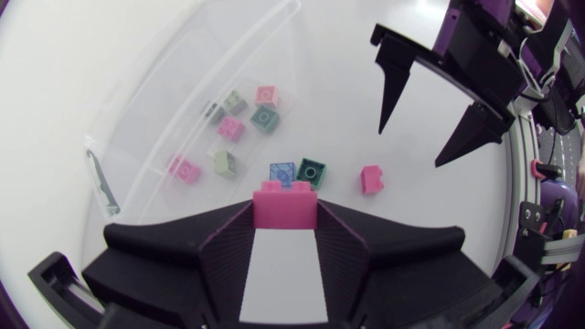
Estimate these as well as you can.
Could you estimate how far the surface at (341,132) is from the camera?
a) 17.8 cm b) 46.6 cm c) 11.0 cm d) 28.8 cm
d
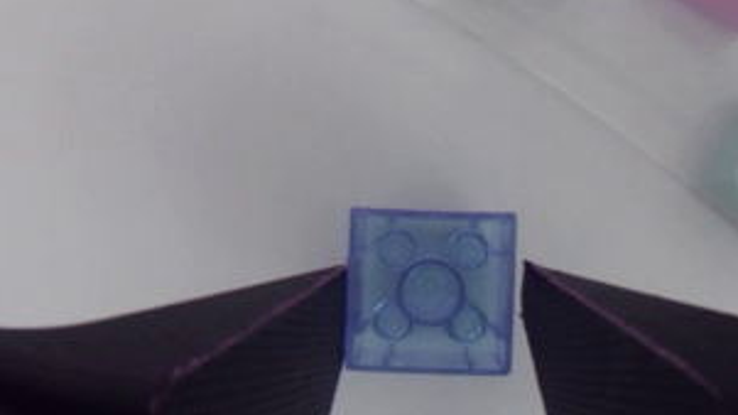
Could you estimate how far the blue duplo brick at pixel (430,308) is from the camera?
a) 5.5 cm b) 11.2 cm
b
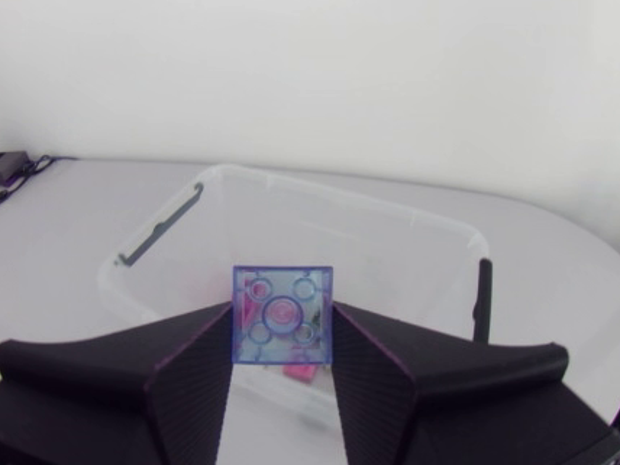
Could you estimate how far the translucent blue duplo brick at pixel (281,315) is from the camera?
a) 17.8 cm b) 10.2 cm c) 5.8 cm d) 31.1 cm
b
